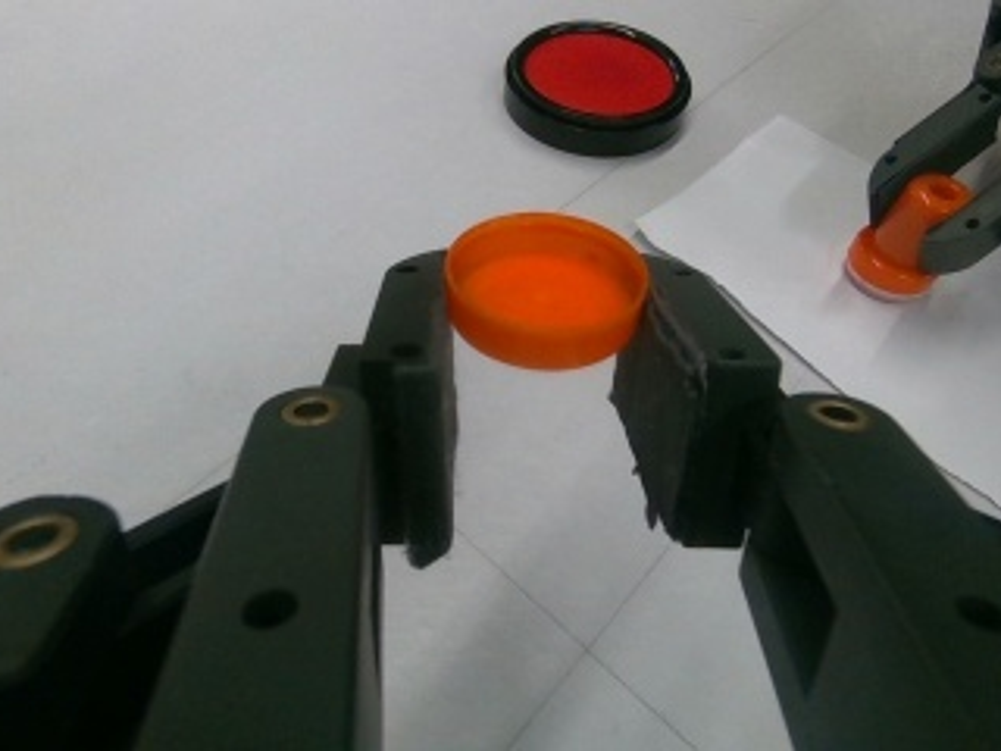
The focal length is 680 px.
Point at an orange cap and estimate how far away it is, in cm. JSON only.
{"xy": [883, 273], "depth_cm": 20.1}
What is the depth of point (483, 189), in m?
0.229
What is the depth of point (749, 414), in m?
0.084
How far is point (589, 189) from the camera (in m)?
0.232
